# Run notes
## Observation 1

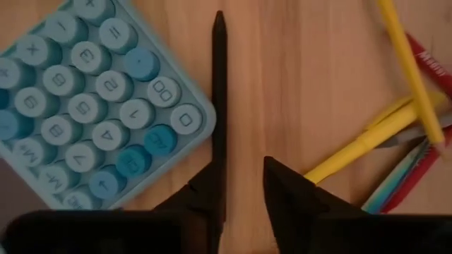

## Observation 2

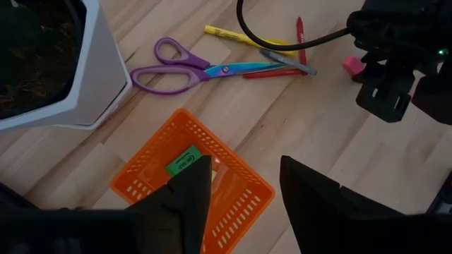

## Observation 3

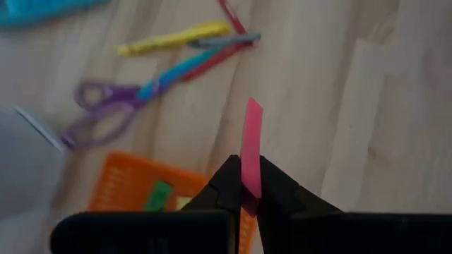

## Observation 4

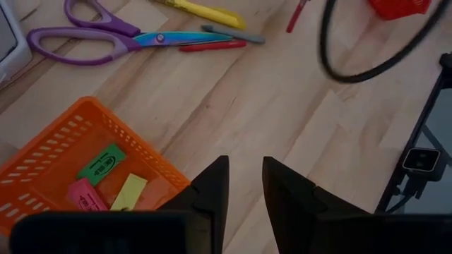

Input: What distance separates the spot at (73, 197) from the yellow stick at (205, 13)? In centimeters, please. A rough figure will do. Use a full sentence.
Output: The straight-line distance between the spot at (73, 197) and the yellow stick at (205, 13) is 25 centimeters.
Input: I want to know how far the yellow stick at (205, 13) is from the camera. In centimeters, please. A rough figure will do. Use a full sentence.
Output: The yellow stick at (205, 13) has a depth from the camera of 28 centimeters.
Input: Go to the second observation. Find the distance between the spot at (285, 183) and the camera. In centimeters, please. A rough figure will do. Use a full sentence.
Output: The distance between the lens and the spot at (285, 183) is 10 centimeters.
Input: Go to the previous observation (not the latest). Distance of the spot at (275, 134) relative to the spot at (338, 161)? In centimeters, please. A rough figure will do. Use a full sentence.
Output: From the spot at (338, 161) to the spot at (275, 134) it is 8 centimeters.
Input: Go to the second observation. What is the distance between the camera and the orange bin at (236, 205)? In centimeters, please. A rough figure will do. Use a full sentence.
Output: From where the picture was taken, the orange bin at (236, 205) is about 30 centimeters away.
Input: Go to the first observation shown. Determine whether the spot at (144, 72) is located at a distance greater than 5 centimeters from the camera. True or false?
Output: true
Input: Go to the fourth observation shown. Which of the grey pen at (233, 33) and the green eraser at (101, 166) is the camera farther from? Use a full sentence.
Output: Between the grey pen at (233, 33) and the green eraser at (101, 166), the one lying at greater depth is the grey pen.
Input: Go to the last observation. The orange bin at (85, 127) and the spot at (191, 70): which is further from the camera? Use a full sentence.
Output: Given the orange bin at (85, 127) and the spot at (191, 70), the farther one from the lens is the spot at (191, 70).
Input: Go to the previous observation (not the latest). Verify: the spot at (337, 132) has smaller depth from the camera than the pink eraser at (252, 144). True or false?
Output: false
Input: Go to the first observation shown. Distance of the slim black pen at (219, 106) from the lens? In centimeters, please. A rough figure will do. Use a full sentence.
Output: Seen from the camera, the slim black pen at (219, 106) lies at a depth of 15 centimeters.
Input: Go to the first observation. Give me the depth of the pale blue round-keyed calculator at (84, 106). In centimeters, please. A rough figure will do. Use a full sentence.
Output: The depth of the pale blue round-keyed calculator at (84, 106) is 12 centimeters.
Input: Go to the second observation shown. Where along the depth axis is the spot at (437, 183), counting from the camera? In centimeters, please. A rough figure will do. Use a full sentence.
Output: The photo places the spot at (437, 183) at a depth of 40 centimeters.
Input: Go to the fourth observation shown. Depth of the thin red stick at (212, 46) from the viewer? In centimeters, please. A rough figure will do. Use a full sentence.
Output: The estimated depth of the thin red stick at (212, 46) from the camera is 28 centimeters.
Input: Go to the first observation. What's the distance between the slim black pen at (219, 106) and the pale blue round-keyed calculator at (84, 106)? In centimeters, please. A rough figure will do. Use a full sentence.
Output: The slim black pen at (219, 106) and the pale blue round-keyed calculator at (84, 106) sit about 8 centimeters from each other.
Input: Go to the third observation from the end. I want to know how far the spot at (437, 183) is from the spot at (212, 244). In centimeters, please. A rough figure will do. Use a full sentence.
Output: The Euclidean distance from the spot at (437, 183) to the spot at (212, 244) measures 41 centimeters.
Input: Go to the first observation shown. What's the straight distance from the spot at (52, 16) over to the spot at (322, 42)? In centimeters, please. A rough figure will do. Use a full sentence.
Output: The distance of the spot at (52, 16) from the spot at (322, 42) is about 16 centimeters.
